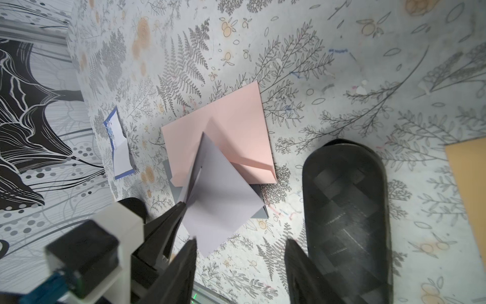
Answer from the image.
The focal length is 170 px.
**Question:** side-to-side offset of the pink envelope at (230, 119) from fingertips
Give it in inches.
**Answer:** 0.6 inches to the left.

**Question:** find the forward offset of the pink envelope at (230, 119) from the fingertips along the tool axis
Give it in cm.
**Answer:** Roughly 15.3 centimetres.

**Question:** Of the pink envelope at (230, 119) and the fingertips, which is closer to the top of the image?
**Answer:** The pink envelope at (230, 119).

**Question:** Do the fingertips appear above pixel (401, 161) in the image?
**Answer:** No.

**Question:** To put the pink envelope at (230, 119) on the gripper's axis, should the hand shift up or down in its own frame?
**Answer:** Up.

